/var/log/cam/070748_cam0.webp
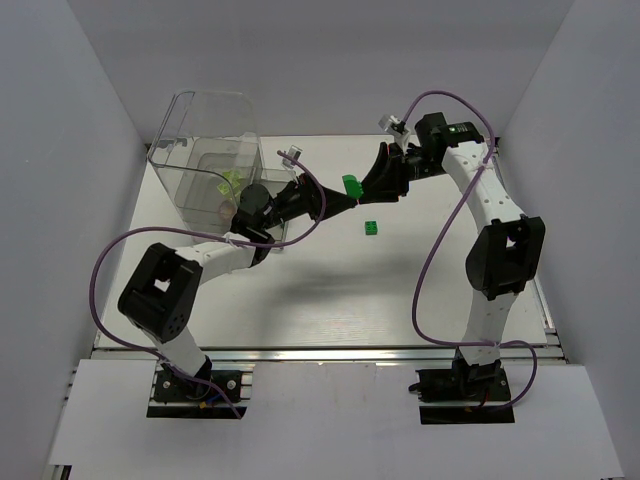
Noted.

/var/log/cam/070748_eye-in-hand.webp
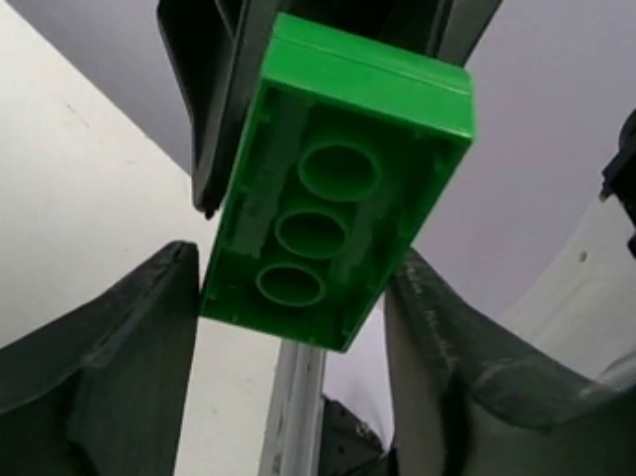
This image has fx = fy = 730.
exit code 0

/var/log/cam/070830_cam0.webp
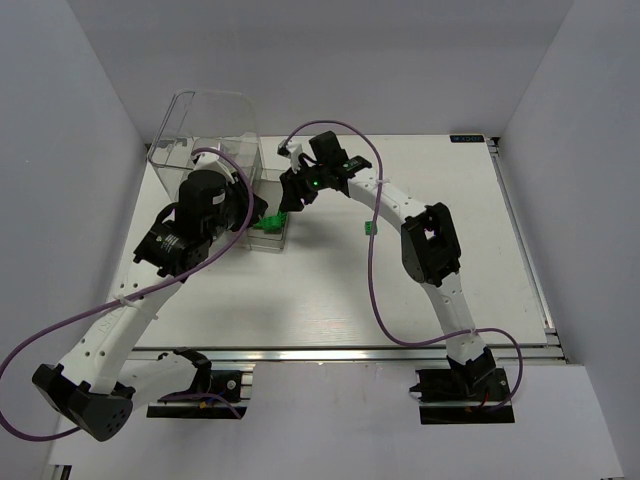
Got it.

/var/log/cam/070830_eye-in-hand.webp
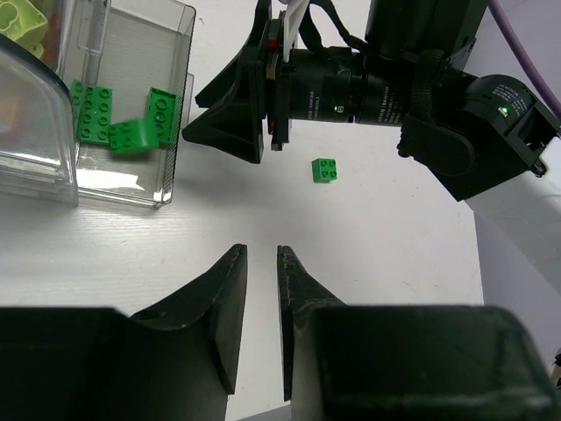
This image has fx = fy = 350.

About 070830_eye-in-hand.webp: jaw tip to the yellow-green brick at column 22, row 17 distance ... 25.2 cm
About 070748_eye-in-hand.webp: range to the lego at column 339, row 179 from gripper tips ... 3.8 cm
